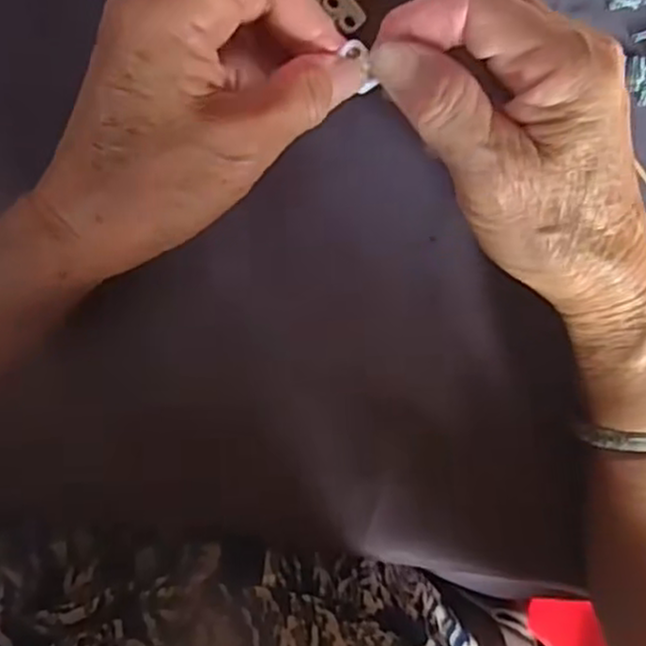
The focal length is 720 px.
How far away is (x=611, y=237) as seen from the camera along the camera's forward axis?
24.9 cm

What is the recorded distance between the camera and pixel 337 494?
316 millimetres

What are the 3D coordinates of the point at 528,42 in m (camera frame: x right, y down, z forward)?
(0.063, -0.088, 0.234)

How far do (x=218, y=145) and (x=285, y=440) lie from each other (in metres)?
0.148

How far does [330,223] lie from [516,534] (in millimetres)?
157

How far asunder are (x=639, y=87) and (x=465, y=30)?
0.407ft

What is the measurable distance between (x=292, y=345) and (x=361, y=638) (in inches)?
4.88

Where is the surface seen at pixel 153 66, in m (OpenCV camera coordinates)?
(-0.050, -0.075, 0.209)

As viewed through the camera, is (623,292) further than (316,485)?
No

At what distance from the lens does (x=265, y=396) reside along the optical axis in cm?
32.3

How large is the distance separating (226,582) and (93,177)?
7.10 inches

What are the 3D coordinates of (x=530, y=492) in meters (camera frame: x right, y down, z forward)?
(0.088, 0.073, 0.319)

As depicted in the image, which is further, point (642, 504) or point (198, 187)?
point (642, 504)

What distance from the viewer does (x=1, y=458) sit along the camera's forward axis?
1.193 feet

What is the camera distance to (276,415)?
0.322 meters

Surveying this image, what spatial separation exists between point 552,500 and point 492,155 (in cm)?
16.0

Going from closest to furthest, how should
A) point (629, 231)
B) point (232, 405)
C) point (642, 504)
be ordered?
point (629, 231)
point (642, 504)
point (232, 405)

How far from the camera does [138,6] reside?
0.684 ft

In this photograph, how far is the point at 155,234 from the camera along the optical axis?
0.224 m

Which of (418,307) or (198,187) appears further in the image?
(418,307)

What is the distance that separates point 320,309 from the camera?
1.055 feet

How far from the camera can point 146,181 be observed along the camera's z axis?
0.215 metres

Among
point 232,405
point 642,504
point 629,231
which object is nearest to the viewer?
point 629,231
